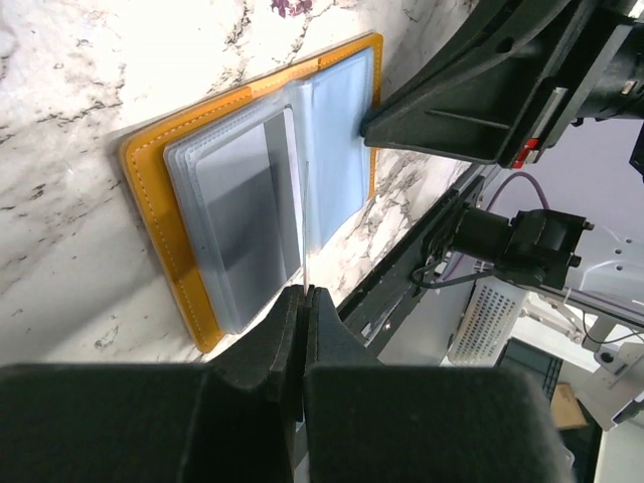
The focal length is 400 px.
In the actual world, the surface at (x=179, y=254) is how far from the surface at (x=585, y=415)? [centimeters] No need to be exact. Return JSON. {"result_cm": 331}
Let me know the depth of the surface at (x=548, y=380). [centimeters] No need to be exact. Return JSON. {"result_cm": 255}
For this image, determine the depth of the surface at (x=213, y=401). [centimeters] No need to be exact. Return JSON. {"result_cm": 4}
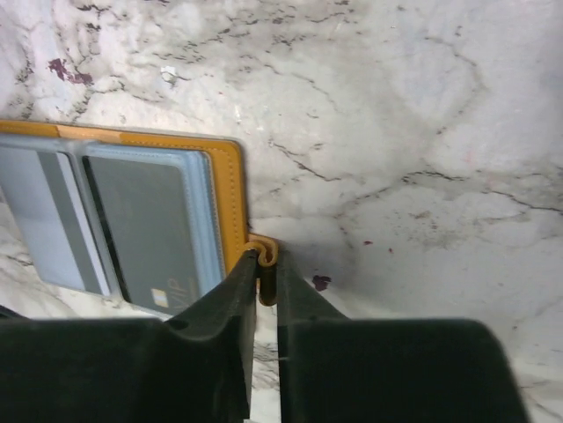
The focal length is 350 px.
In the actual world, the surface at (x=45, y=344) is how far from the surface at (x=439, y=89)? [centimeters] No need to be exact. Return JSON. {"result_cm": 11}
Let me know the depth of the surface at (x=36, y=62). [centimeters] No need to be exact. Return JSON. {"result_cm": 16}
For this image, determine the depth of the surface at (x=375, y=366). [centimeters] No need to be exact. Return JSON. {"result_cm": 3}
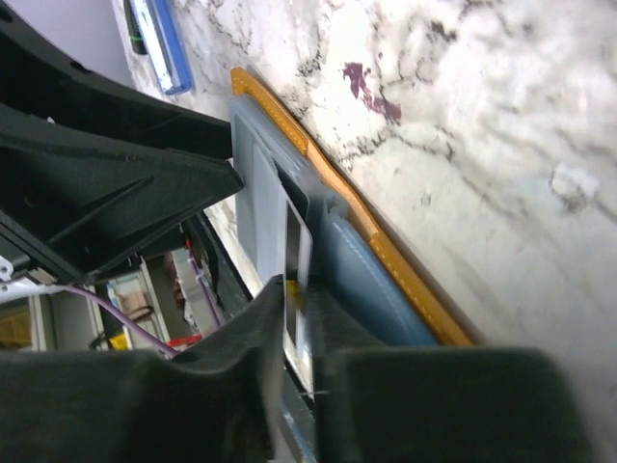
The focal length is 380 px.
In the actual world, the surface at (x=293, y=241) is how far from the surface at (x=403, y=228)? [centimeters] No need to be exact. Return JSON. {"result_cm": 4}
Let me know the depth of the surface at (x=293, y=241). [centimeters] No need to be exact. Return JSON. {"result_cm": 14}
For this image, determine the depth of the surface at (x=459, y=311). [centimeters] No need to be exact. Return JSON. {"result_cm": 10}
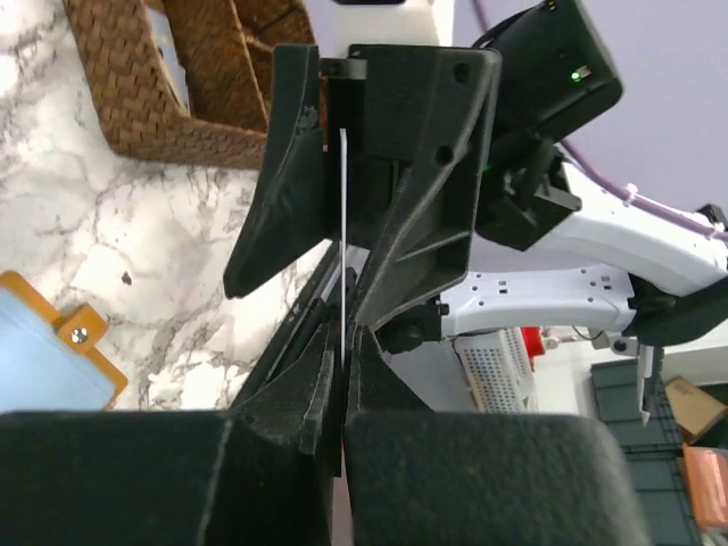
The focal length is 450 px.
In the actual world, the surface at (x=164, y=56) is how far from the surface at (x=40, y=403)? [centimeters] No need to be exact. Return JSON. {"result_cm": 32}
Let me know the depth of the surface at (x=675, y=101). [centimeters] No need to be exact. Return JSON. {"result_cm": 58}
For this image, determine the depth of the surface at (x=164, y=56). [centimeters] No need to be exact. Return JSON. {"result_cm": 42}
